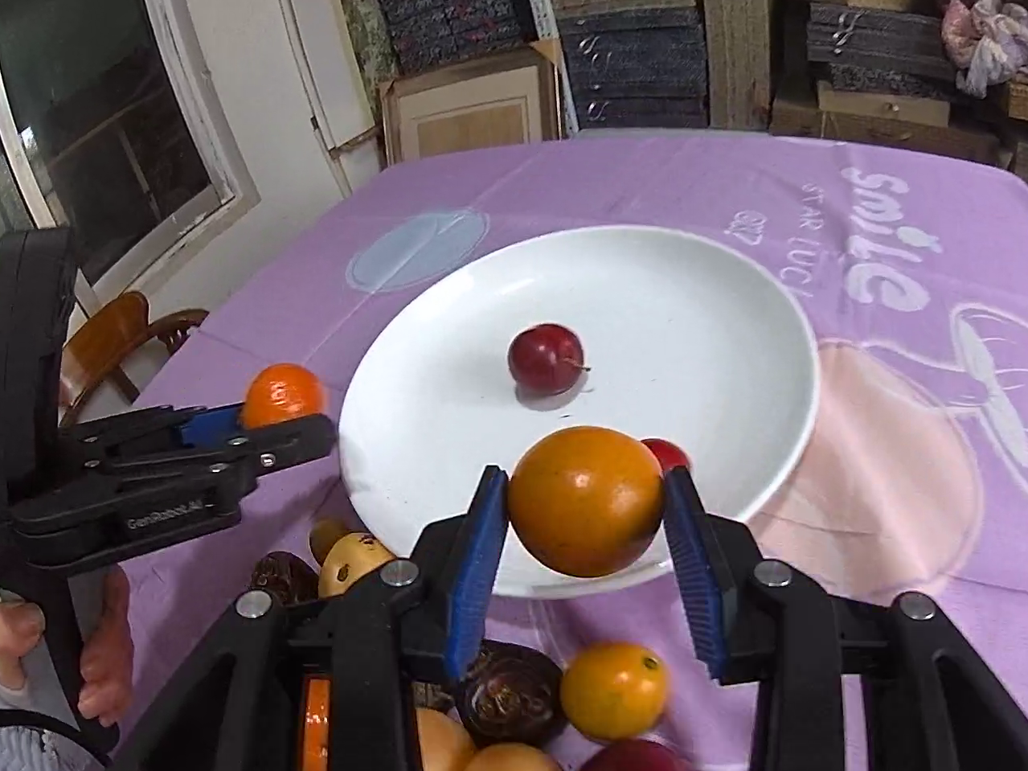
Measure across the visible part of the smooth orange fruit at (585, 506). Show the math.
True size ~ 4.0 cm
Opposite edges: (585, 426), (585, 578)
Apparent size = 578 - 426 = 152 px
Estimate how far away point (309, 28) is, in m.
1.089
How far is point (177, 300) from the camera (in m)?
0.967
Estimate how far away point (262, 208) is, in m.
1.172
